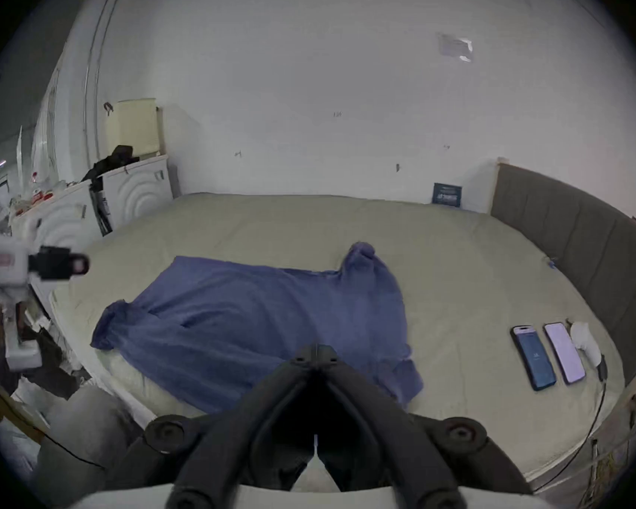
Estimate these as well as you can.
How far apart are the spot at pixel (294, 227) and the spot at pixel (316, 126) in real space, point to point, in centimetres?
About 68.5 cm.
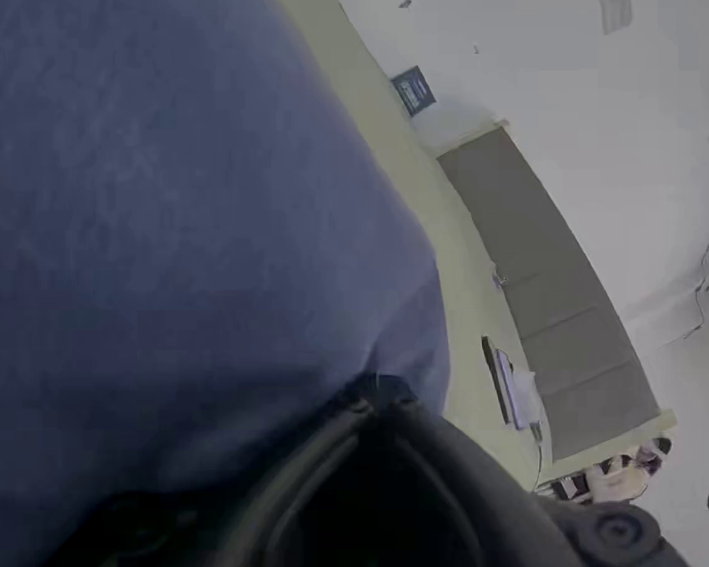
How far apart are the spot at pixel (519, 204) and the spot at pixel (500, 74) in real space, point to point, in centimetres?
About 52.2 cm.
